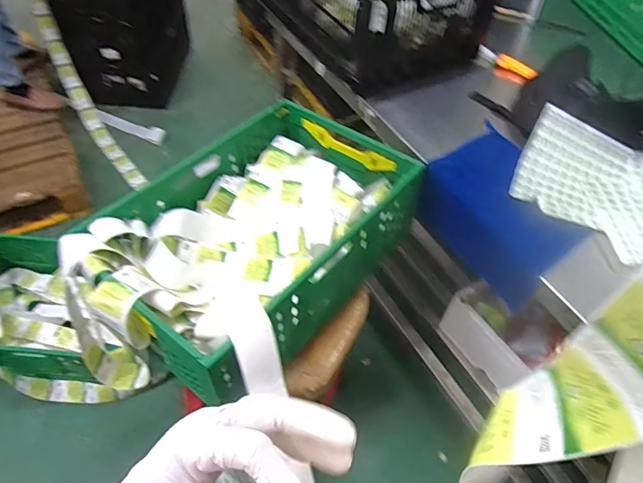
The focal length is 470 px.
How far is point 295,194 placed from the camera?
1099 mm

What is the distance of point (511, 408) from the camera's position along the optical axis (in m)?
0.367

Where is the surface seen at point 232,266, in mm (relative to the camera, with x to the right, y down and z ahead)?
(-198, 57, 1044)

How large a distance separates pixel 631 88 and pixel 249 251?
118.5 centimetres

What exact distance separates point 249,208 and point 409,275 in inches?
22.65

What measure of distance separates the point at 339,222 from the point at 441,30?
21.41 inches

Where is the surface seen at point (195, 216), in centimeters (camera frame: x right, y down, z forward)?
(-29.1, -5.9, 108.2)

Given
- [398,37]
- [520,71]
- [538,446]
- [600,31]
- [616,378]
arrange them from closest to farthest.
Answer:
1. [616,378]
2. [538,446]
3. [398,37]
4. [520,71]
5. [600,31]

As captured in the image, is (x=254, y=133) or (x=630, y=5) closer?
(x=254, y=133)

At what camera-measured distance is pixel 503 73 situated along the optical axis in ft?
4.211

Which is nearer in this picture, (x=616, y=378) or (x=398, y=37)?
(x=616, y=378)

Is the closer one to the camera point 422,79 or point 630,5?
point 422,79

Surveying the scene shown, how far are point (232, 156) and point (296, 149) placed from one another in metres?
0.156

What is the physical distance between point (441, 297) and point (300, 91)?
1.247 meters

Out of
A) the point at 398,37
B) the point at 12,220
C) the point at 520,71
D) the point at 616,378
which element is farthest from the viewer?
the point at 12,220

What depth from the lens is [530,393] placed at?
0.356 m

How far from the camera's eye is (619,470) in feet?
1.261

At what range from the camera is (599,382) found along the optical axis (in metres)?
0.279

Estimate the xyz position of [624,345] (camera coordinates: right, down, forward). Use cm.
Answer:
(14.9, 5.1, 23.1)

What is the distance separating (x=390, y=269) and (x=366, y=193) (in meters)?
0.491

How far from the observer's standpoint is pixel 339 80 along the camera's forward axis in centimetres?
118.0

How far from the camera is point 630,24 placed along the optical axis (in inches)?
54.28

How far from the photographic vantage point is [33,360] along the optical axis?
1581 mm
